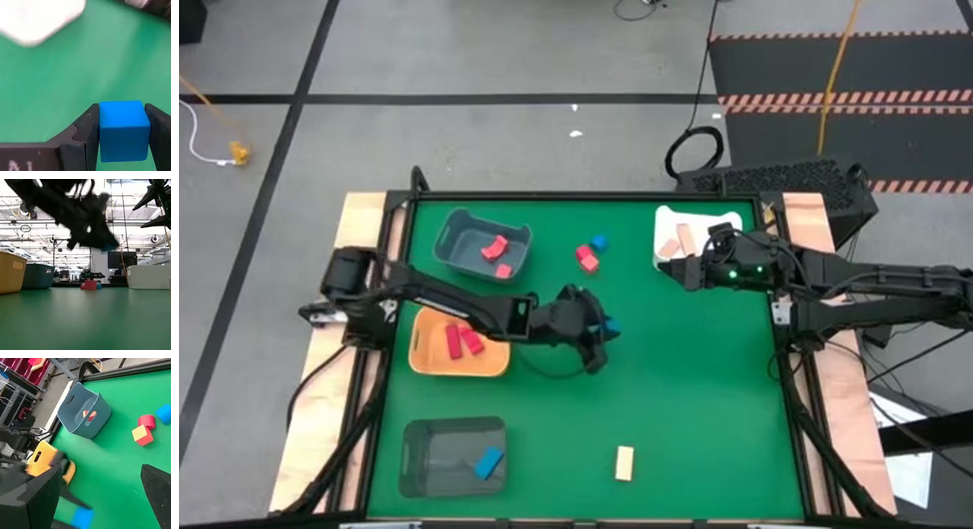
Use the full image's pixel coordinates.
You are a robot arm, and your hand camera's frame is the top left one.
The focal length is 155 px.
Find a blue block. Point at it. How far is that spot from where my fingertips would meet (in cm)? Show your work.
Where the fingertips would meet: at (121, 114), depth ~ 11.0 cm
Blue block: at (123, 129), depth ~ 8.6 cm
Ahead = object depth - fingertip depth = 8.6 - 11.0 = -2.4 cm
Right of the fingertips ~ -0.1 cm
Down from the fingertips ~ 0.4 cm
Straight-line distance = sqrt(ahead**2 + right**2 + down**2) = sqrt((-2.4)**2 + (-0.1)**2 + 0.4**2) = 2.4 cm
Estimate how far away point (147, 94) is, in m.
0.241
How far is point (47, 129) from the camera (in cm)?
18.4
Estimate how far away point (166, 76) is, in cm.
27.1
